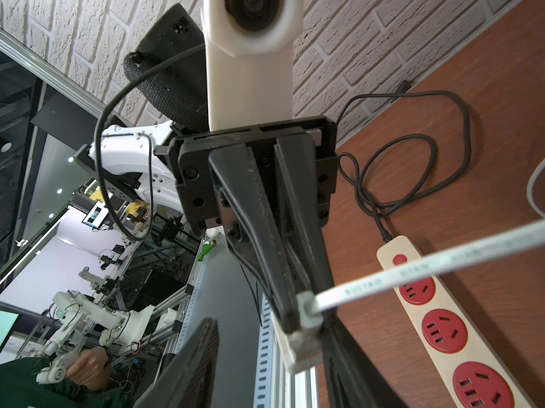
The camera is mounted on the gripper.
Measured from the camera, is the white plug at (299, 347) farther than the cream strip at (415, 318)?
no
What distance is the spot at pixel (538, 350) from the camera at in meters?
Somewhere near 0.192 m.
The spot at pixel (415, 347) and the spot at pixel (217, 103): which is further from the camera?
The spot at pixel (415, 347) is the more distant one.
